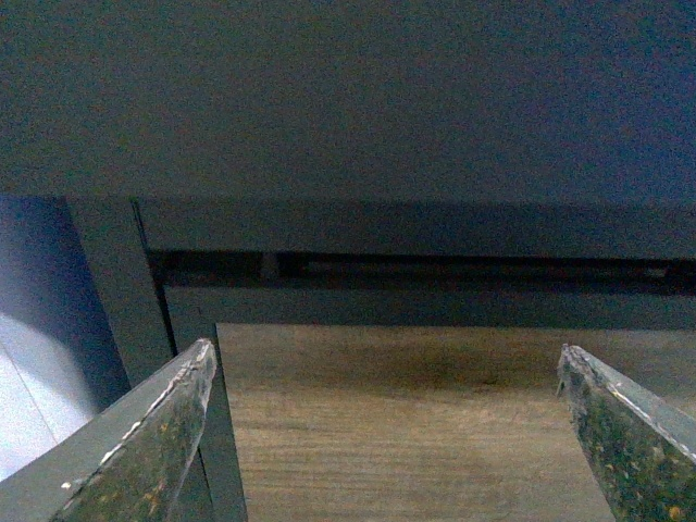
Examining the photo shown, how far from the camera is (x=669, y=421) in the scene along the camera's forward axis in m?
0.074

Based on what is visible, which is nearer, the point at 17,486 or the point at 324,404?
the point at 17,486

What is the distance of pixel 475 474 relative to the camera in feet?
1.135

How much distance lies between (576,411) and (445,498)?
1.050 ft

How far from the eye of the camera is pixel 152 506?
77mm

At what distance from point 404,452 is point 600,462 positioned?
10.71 inches

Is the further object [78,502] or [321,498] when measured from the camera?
[321,498]

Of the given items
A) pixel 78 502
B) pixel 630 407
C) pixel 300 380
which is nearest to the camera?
pixel 78 502

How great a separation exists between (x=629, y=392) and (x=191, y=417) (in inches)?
3.38

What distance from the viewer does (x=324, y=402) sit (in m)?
0.310

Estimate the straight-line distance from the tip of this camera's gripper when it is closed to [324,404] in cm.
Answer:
22.4

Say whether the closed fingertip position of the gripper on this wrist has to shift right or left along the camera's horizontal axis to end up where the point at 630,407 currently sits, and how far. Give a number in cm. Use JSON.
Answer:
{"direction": "right", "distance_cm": 4.3}

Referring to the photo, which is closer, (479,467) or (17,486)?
(17,486)

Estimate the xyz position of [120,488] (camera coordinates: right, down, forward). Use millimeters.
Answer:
(-35, 35, 67)

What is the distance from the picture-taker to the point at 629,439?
79mm

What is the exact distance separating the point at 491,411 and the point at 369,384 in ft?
0.299

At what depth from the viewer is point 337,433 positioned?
0.326m

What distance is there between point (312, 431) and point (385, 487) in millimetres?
91

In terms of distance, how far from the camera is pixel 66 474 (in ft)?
0.201

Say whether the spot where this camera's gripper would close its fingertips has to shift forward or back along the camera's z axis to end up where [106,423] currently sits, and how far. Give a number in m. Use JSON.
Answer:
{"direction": "back", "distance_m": 0.031}

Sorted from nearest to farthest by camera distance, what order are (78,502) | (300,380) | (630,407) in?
(78,502) → (630,407) → (300,380)

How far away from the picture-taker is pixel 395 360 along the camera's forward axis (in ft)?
0.947

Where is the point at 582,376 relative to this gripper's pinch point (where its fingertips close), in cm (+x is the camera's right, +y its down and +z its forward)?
(4.1, 0.3, -1.0)

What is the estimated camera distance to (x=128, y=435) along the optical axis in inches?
2.71

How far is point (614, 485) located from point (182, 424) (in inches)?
3.33

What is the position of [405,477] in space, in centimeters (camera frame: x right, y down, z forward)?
(4.8, 17.4, 35.2)

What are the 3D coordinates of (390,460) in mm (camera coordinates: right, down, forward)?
(35, 155, 341)
